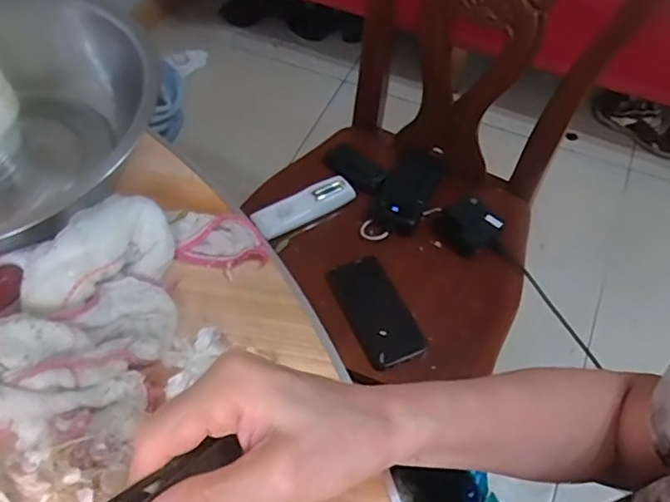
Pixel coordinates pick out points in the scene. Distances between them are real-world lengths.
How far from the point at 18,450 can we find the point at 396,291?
50.4 cm

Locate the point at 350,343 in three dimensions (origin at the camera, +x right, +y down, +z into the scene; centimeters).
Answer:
(2.0, 11.8, 72.9)

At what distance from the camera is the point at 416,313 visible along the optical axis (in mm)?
761

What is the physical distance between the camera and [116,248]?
0.403 meters

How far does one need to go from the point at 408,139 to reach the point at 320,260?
270mm

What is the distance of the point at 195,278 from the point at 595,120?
132.8 cm

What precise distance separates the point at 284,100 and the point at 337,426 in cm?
155.5

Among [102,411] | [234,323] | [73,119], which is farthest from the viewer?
[73,119]

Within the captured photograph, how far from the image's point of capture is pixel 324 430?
245 millimetres

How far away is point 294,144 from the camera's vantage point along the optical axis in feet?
5.759

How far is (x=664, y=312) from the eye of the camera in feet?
4.316

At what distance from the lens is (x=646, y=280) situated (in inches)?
53.22

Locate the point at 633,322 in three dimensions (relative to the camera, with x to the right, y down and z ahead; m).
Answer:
(0.691, 0.164, 1.321)

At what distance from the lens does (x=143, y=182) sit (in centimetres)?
48.8

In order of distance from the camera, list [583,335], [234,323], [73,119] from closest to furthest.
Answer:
[234,323] → [73,119] → [583,335]

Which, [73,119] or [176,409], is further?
[73,119]

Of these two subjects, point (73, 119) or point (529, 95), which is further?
point (529, 95)

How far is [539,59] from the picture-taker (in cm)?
134.7

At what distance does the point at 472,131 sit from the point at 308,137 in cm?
91.0

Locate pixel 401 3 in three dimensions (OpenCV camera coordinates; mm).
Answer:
(159, -588, 1359)

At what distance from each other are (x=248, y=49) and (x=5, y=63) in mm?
1198

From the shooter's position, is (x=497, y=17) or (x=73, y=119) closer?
(x=73, y=119)

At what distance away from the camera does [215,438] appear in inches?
9.59
